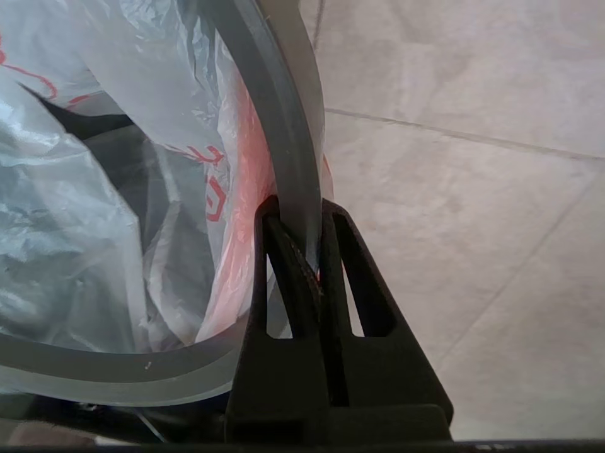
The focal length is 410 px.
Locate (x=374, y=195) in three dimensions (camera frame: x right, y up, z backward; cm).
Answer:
(8.1, 3.6, -47.0)

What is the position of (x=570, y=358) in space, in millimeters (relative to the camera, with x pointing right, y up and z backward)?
(413, -205, -650)

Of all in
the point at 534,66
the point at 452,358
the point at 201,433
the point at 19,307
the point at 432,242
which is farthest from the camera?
the point at 452,358

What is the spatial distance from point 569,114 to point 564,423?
0.680 meters

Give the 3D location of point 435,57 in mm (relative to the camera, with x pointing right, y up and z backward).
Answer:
(114, 146, -358)

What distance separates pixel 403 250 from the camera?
1.729 ft

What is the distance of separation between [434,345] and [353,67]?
47.6cm

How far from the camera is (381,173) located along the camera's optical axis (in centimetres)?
44.8

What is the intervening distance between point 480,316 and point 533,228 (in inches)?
6.93

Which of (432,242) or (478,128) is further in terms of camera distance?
(432,242)

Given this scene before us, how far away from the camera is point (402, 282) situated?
0.568m

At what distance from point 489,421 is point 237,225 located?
0.885 m

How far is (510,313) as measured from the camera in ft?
1.936

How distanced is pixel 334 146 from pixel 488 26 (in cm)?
16.8

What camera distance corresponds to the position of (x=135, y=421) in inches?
16.06

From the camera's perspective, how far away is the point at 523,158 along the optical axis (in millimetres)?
418

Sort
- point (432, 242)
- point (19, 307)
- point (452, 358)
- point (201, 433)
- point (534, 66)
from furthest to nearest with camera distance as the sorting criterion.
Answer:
1. point (452, 358)
2. point (432, 242)
3. point (201, 433)
4. point (534, 66)
5. point (19, 307)

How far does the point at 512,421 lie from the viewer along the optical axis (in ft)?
2.669

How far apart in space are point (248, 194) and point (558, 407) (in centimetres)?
85.3

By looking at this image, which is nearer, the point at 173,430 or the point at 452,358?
the point at 173,430

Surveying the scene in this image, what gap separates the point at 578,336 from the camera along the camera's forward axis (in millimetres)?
610

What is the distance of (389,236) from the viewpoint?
51.2 centimetres

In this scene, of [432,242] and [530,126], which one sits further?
[432,242]
